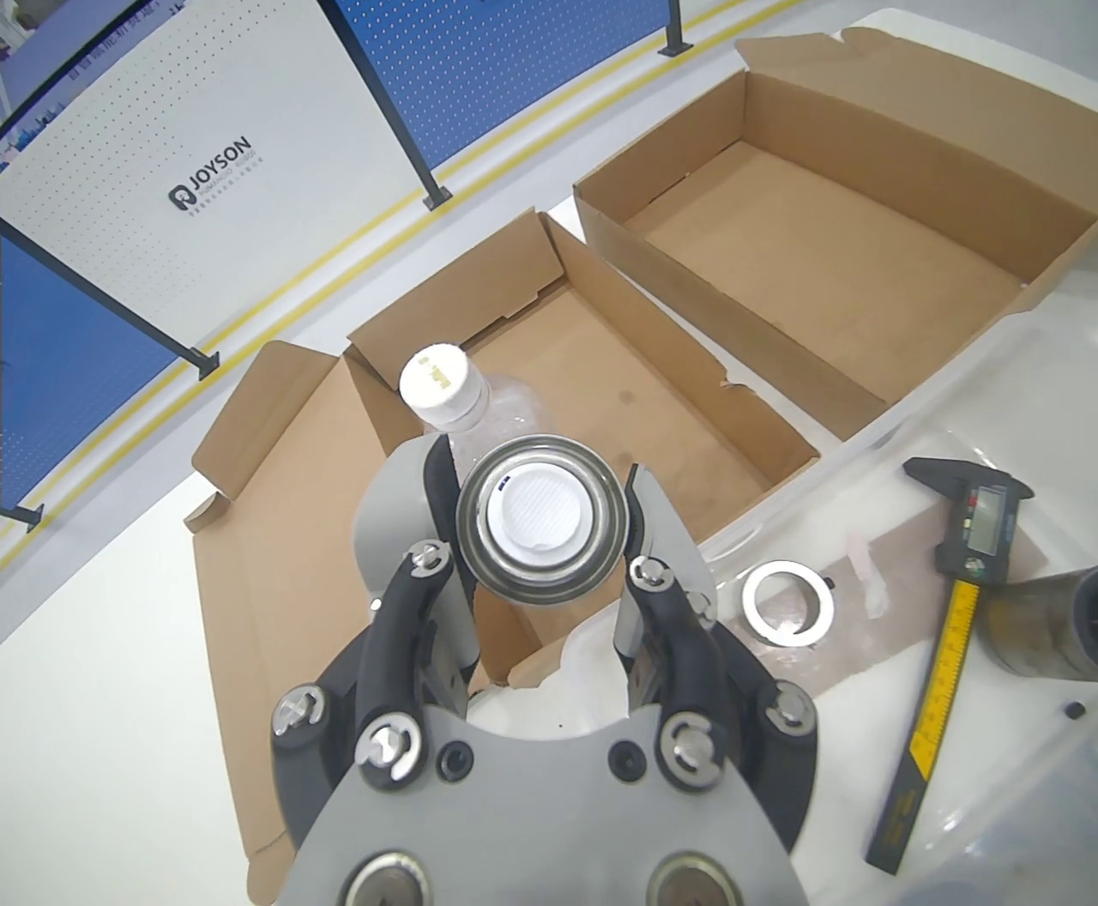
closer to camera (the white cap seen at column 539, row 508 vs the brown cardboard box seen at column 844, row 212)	the white cap
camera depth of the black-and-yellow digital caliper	23 centimeters
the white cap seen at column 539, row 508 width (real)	3 centimeters
